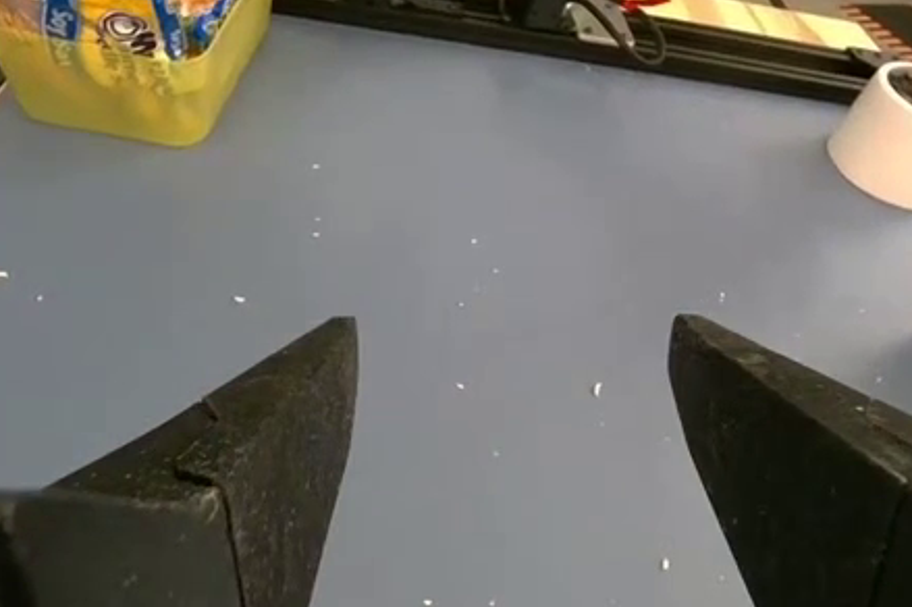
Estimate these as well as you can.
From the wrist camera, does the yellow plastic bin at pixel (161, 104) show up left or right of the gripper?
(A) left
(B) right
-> A
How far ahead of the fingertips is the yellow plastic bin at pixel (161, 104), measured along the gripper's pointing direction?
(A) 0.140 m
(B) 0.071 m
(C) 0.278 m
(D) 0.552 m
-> C
